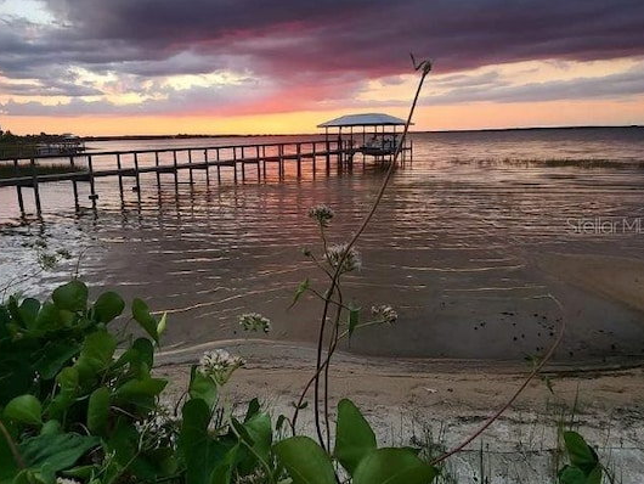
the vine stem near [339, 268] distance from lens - 735 mm.
